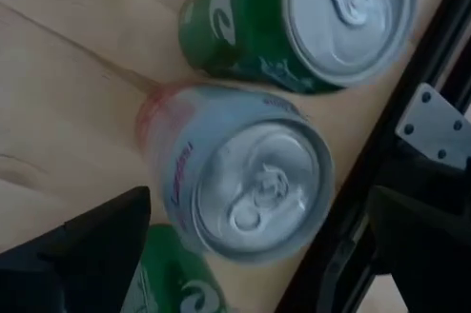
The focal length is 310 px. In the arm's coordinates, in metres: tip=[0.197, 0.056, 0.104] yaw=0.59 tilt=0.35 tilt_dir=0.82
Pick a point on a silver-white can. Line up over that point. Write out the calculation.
Silver-white can: pixel (243, 185)
Going straight down, the gripper lands at: (255, 196)
Offset right in the picture ≈ -0.007 m
Offset up in the picture ≈ 0.007 m
Picture right, in the arm's axes = (cos(yaw), sin(yaw)) = (cos(0.59), sin(0.59)) = (0.831, 0.556)
Picture up, in the arm's axes = (-sin(yaw), cos(yaw)) = (-0.556, 0.831)
Move = offset right · picture right + offset up · picture up = -0.007 · (0.831, 0.556) + 0.007 · (-0.556, 0.831) = (-0.010, 0.002) m
New position = tip + move = (0.197, 0.056) + (-0.010, 0.002) = (0.187, 0.058) m
Length of the move = √((-0.010)² + 0.002²) = 0.010 m
Lined up already (within 0.02 m)? 0.010 < 0.02, so yes
